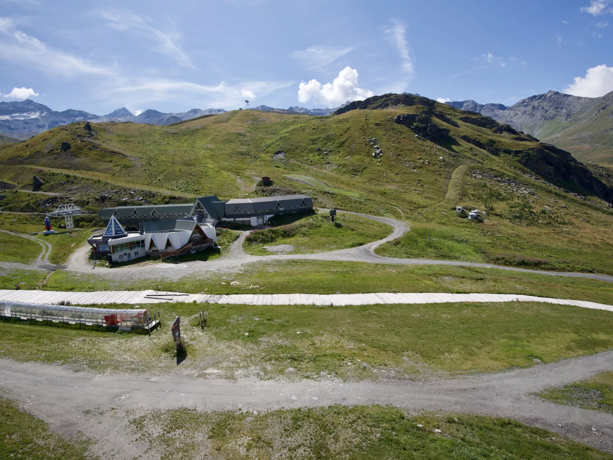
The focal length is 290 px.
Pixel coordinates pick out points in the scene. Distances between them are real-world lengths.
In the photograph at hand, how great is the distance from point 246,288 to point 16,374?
968 inches

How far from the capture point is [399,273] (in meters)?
55.2

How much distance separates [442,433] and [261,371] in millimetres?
13351

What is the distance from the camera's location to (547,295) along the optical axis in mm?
47344

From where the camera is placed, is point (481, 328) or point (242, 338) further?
point (481, 328)

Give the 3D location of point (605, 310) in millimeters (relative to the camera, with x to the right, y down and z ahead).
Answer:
(43785, 11776, 42625)

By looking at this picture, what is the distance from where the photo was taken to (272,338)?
29.0 meters

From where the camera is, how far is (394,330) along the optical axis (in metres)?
32.4

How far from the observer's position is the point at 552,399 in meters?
22.3

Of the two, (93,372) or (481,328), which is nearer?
(93,372)

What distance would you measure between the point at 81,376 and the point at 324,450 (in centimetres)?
1921

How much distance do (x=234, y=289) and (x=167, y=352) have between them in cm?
1637

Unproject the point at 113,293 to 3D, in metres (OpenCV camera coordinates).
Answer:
(-26.54, 8.71, 40.09)

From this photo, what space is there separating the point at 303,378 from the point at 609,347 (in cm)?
3347

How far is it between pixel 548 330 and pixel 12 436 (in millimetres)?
49170

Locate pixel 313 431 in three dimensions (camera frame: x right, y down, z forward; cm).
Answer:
(44, 1249, 1803)

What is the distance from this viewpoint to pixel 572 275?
6141cm

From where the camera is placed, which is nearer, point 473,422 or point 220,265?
point 473,422

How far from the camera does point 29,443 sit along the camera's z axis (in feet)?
55.3

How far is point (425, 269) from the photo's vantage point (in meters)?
58.0

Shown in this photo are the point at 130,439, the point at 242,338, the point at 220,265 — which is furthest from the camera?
the point at 220,265

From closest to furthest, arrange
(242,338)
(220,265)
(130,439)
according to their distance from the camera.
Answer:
(130,439) → (242,338) → (220,265)

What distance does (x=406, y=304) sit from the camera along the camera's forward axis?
40.2 m
